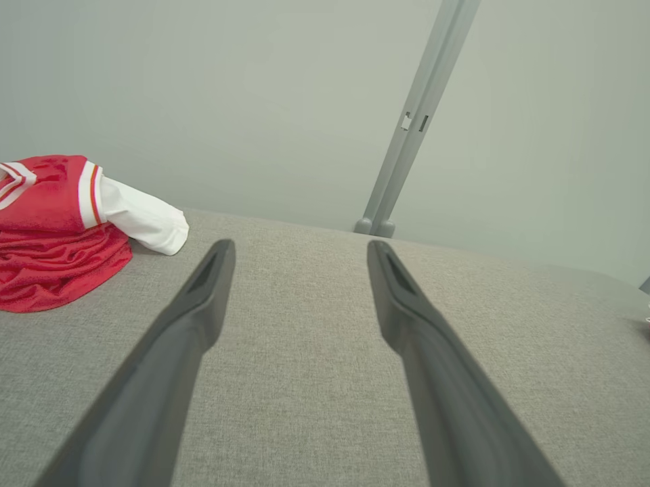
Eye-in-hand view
Point column 631, row 180 farther than point column 47, row 243 by?
=> About 59.8 cm further away.
Which is further off, point column 68, row 339 or point column 196, row 233?
=> Point column 196, row 233 is further.
Find which of point column 578, row 180 and point column 305, row 386 lies farther from the camera.
=> Farther: point column 578, row 180
Need depth of point column 9, row 317 from the camera.
=> Somewhere near 21.2 cm.
how far between point column 68, row 339 and point column 9, row 317
=> Somewhere around 5.1 cm.
